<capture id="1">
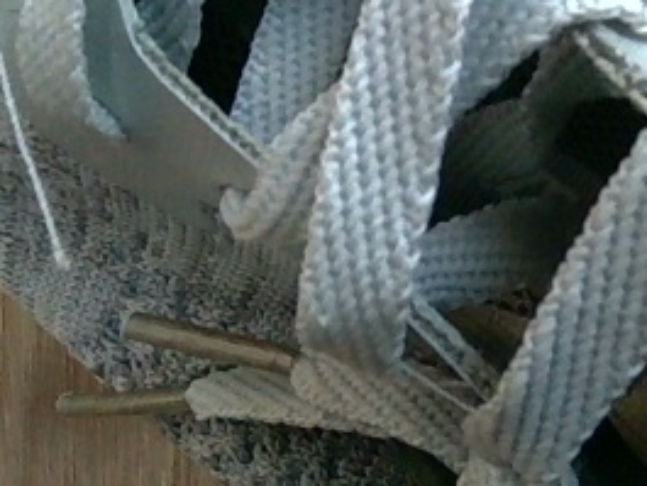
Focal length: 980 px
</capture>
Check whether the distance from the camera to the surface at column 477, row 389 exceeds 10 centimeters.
no
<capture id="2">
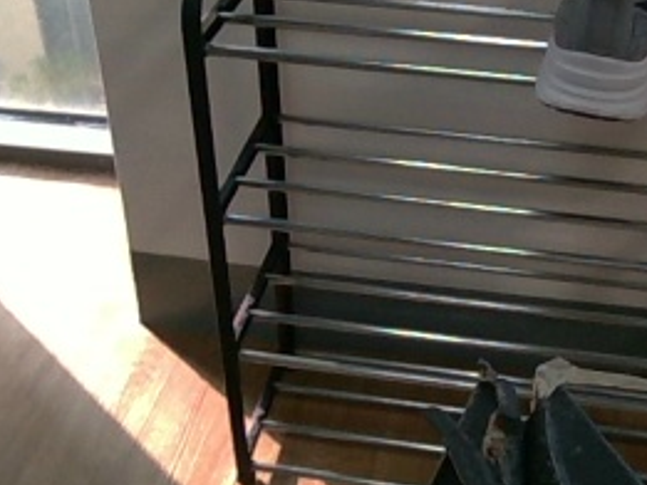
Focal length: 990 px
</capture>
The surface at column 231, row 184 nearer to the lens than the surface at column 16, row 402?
yes
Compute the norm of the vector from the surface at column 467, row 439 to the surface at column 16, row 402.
They're about 113.5 centimeters apart.
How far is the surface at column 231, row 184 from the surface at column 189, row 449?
~32.7 centimeters
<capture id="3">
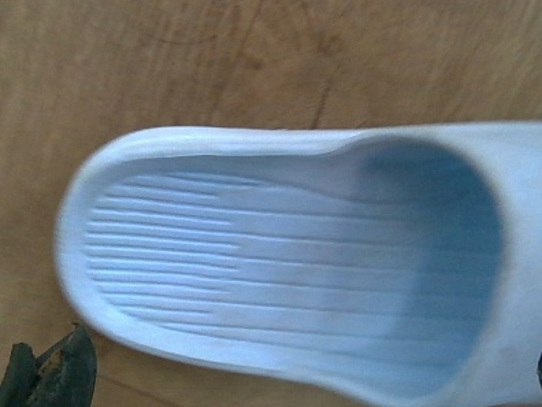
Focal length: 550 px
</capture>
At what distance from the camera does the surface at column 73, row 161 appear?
About 19.0 centimeters from the camera.
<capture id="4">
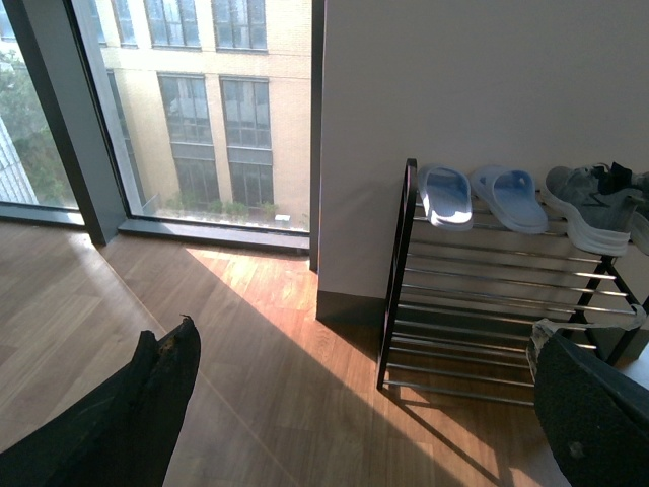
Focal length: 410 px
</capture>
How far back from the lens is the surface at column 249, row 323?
Looks like 114.7 centimeters.
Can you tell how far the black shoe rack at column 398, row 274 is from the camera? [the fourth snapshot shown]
The black shoe rack at column 398, row 274 sits about 83.3 centimeters away.
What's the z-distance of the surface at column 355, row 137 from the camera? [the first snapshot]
Approximately 6.3 centimeters.
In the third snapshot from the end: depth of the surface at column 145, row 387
115.3 centimeters, roughly.
